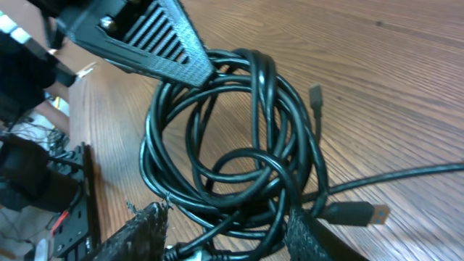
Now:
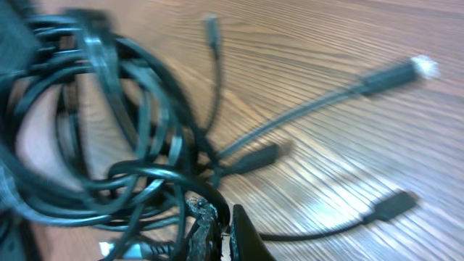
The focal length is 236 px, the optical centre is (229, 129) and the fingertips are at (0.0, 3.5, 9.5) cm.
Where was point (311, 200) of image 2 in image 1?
[377, 250]
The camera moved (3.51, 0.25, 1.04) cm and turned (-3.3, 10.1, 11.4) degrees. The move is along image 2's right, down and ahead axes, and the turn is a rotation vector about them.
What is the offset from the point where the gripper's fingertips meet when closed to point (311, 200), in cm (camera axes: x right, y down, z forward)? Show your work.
Same point in image 1: (377, 250)
Lens distortion: small
Corrected for the turn = (377, 250) rotated by (3.3, -10.1, -11.4) degrees = (339, 199)
Disparity in x = 339 - 311 = 28 px
Pixels from centre = 339 - 229 = 110 px
Depth = (focal length * move right - pixels from centre * move ahead) / disparity = (236 * 3.51 - 110 * 1.04) / 28 = (828.36 - 114.4) / 28 = 713.96 / 28 = 25.5 cm
Right of the camera = (x - centre x) * depth / focal length = (311 - 229) * 25.5 / 236 = 8.9 cm
Down from the camera = (y - centre y) * depth / focal length = (200 - 129) * 25.5 / 236 = 7.7 cm
From the fingertips = (right, down, depth) - fingertips = (8.9, 7.7, 25.5) - (0.0, 3.5, 9.5) = (8.9, 4.2, 16.0) cm
Between the fingers? no
